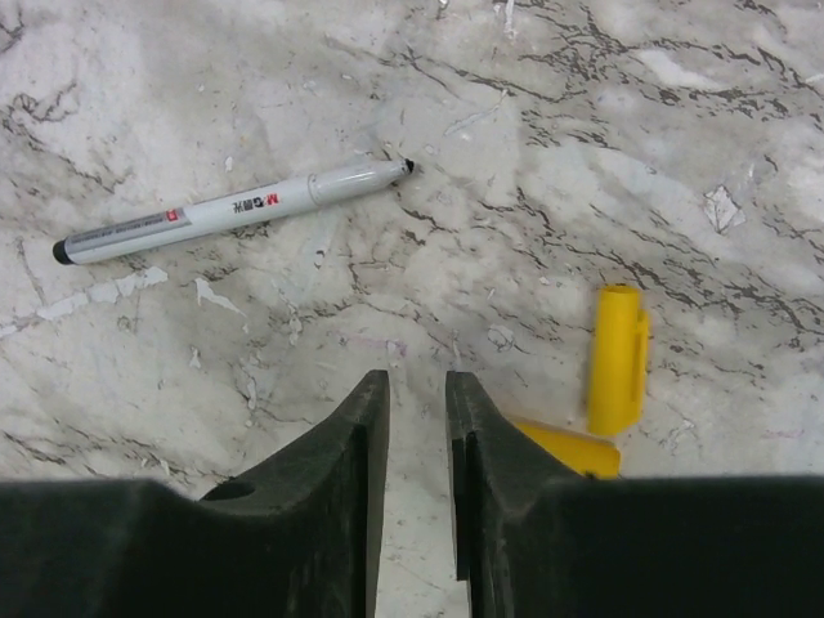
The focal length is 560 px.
what sideways direction should the yellow cap at (617,366) move in to be centred in the image horizontally? Answer: Left.
To reach the pen at (295,196), does the yellow cap at (617,366) need to go left or right, judging by the image? Answer: Left.
To get the yellow cap at (617,366) to the pen at (295,196), which way does it have to go in the frame: down or up? Answer: Up.
